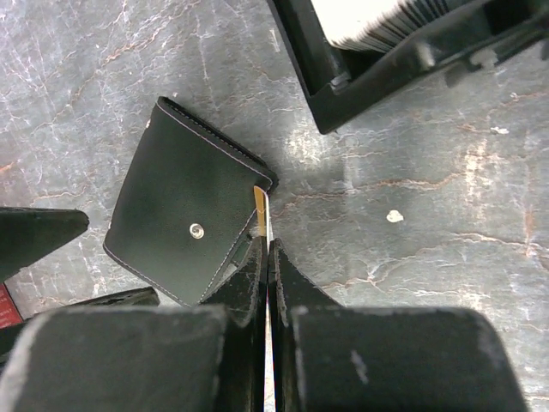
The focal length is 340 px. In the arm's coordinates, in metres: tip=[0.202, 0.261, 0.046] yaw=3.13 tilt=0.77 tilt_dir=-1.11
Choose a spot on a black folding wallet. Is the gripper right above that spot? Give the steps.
Black folding wallet: pixel (184, 215)
Where the gripper would land: (295, 226)
Gap right in the picture ~ -0.062 m
Gap up in the picture ~ 0.004 m
Picture right, in the arm's axes = (cos(yaw), sin(yaw)) = (cos(3.13), sin(3.13)) = (-1.000, 0.012)
Picture up, in the arm's axes = (-sin(yaw), cos(yaw)) = (-0.012, -1.000)
Move = gap right * picture right + gap up * picture up = -0.062 * (-1.000, 0.012) + 0.004 * (-0.012, -1.000) = (0.062, -0.005) m
Goal = tip + move = (0.202, 0.261) + (0.062, -0.005) = (0.264, 0.256) m
Distance to move = sqrt(0.062**2 + (-0.005)**2) = 0.062 m
Lined up (within 0.02 m)? 0.062 >= 0.02, so no
